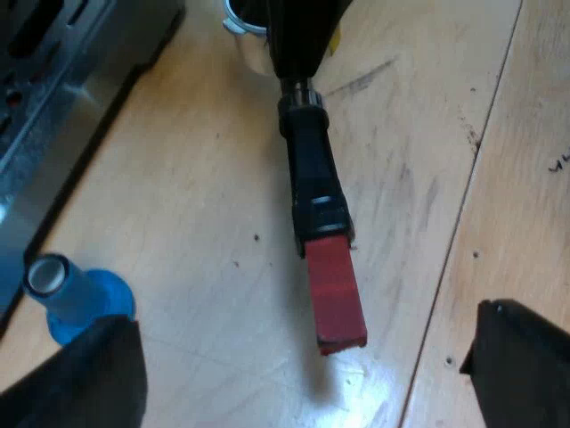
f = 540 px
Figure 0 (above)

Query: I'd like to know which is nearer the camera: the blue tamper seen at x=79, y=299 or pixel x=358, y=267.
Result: blue tamper seen at x=79, y=299
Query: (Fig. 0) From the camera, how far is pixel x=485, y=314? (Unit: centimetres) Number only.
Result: 11.1
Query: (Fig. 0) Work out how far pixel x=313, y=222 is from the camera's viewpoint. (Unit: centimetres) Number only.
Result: 22.5
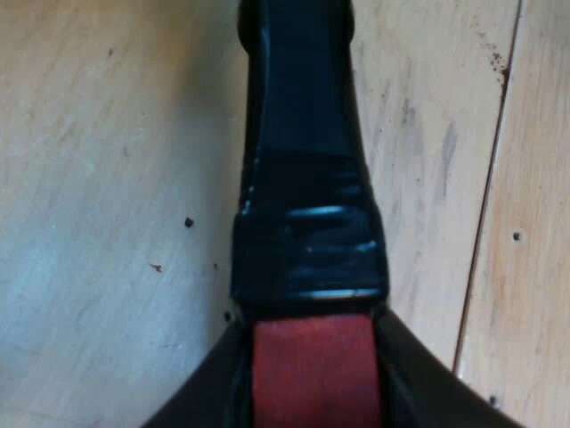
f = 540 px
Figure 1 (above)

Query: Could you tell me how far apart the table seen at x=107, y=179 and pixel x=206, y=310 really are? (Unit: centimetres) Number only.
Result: 6.7
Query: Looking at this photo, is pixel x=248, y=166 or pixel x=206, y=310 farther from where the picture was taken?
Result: pixel x=206, y=310
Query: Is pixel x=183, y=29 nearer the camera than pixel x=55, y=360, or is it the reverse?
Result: pixel x=55, y=360
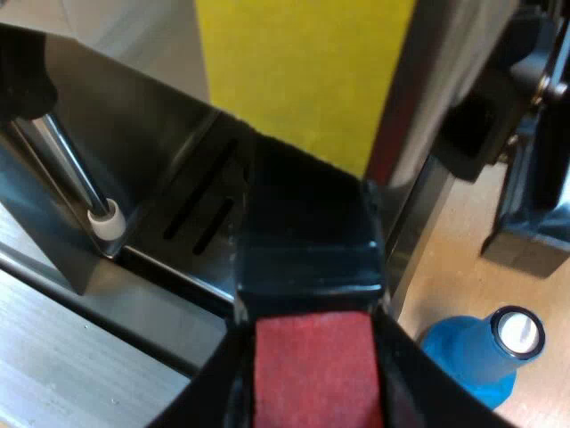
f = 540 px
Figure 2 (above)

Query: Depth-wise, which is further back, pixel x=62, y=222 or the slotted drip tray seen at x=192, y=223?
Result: slotted drip tray seen at x=192, y=223
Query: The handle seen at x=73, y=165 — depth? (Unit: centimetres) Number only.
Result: 18.6
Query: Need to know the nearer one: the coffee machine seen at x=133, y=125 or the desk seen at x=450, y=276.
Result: coffee machine
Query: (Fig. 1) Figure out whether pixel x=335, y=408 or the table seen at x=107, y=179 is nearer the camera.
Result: pixel x=335, y=408
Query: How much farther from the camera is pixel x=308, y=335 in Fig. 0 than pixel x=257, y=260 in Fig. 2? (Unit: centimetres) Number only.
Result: 23.6
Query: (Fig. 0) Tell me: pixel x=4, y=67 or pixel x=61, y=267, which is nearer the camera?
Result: pixel x=61, y=267
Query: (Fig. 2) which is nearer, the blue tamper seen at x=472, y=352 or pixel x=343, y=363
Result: pixel x=343, y=363
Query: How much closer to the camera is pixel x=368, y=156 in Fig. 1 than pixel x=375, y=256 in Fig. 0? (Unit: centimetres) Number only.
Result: 10.7
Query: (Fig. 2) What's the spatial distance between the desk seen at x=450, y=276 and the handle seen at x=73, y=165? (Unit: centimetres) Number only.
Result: 22.1
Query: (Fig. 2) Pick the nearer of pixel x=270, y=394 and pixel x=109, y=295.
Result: pixel x=270, y=394
